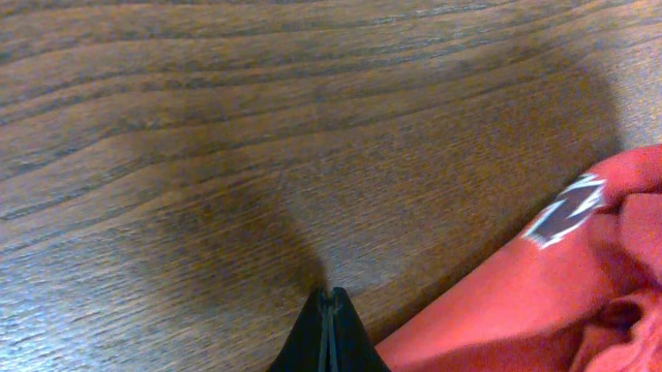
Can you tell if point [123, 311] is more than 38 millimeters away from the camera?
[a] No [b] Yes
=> b
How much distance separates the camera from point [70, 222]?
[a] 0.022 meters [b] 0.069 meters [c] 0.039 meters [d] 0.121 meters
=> b
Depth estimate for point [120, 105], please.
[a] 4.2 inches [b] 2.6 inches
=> b
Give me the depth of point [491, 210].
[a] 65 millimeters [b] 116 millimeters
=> b
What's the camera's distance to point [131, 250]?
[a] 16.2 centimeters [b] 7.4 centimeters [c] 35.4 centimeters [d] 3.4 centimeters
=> b
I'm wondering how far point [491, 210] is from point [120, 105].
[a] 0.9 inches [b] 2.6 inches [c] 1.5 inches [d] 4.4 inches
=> d
